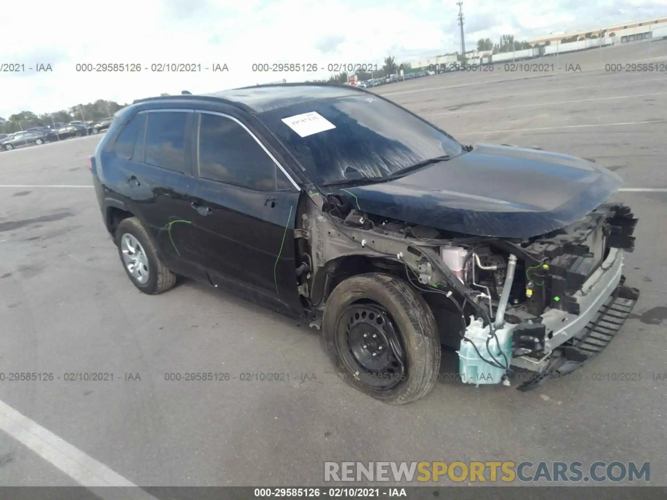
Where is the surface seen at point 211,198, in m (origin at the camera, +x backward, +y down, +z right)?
(-4.04, -0.40, -0.95)

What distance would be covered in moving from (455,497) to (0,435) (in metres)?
3.03

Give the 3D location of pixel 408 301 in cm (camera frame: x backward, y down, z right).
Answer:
(-310, 30, 44)

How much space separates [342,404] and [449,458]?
0.81m

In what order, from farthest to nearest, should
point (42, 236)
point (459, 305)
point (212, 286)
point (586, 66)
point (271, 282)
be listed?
point (586, 66) > point (42, 236) > point (212, 286) > point (271, 282) > point (459, 305)

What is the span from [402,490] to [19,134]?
166 feet

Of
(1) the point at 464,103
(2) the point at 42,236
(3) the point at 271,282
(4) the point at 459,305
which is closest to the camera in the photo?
(4) the point at 459,305

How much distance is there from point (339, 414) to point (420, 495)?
0.78 m

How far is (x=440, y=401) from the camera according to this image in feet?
11.0

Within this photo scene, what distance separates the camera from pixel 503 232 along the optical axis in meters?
2.75

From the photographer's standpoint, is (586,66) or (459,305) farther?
(586,66)

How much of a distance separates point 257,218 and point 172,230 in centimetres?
126

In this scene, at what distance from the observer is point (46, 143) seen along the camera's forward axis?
42844 millimetres

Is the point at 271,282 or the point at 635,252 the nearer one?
the point at 271,282

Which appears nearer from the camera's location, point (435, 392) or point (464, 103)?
point (435, 392)

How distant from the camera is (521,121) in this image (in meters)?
13.7

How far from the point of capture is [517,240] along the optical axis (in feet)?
9.62

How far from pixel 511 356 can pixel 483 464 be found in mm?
607

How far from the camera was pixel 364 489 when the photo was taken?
2.80 metres

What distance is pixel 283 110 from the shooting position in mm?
4000

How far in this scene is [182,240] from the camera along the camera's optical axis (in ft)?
14.9

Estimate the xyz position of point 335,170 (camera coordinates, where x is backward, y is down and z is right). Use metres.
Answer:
(-3.68, -0.56, 0.01)

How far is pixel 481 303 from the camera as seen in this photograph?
2.91 metres
